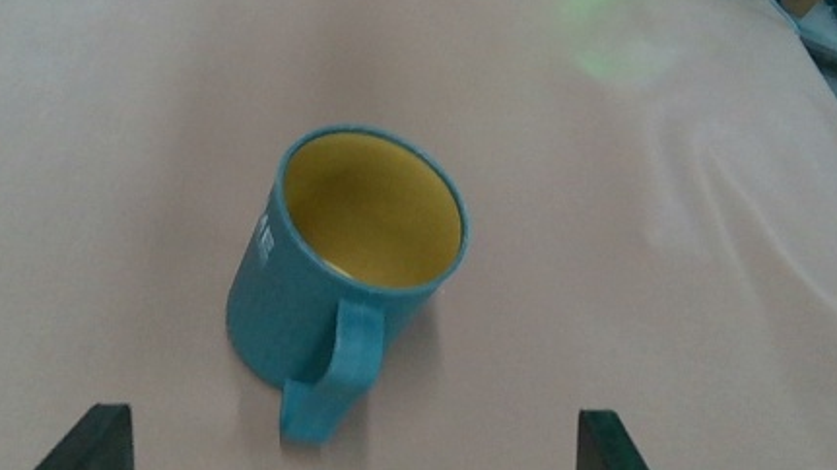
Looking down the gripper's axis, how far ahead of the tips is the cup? 171 mm.
